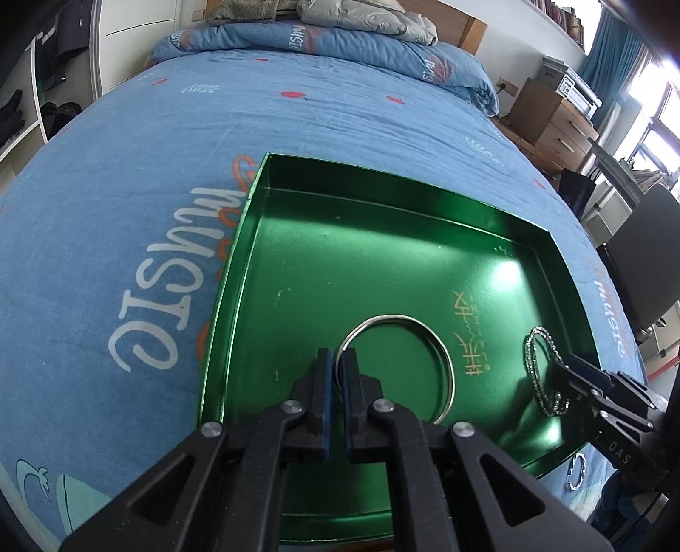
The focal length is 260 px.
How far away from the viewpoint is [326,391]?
84 mm

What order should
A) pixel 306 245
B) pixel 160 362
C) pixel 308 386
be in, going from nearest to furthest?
pixel 308 386 → pixel 160 362 → pixel 306 245

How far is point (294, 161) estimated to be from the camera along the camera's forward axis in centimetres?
17.3

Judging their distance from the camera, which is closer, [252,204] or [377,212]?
[252,204]

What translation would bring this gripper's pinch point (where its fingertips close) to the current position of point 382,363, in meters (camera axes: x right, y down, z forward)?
(0.026, 0.008, 0.007)

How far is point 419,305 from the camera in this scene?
0.164 meters

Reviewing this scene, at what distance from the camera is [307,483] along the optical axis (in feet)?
0.312

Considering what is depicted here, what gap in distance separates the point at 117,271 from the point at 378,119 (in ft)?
1.312

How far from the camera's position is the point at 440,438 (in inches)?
2.48

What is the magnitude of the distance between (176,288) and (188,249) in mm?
30

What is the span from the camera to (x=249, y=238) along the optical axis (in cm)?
15.0

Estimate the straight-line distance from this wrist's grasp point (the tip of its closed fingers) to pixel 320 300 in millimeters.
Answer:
34

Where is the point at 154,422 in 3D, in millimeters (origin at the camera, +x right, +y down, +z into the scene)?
(-92, 69, 94)

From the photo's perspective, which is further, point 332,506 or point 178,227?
point 178,227

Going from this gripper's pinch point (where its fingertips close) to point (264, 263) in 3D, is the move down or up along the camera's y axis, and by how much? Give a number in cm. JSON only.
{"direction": "up", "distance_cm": 4.9}

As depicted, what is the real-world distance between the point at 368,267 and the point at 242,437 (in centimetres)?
13.2

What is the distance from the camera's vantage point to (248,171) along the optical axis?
0.203m

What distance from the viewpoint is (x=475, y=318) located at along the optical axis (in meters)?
0.169

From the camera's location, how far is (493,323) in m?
0.170

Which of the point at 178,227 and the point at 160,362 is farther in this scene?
the point at 178,227

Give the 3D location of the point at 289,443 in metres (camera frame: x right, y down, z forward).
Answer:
(-0.013, 0.044, 0.062)

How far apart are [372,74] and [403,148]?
0.590 m

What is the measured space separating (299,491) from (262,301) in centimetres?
10.2

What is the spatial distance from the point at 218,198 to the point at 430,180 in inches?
8.82

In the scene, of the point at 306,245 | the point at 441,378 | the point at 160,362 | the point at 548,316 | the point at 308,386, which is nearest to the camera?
the point at 308,386

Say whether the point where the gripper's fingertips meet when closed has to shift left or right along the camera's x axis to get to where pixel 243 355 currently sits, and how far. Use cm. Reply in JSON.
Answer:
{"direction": "left", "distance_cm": 4.7}

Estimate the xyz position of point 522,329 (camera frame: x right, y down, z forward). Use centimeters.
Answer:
(15.5, 3.6, 17.5)
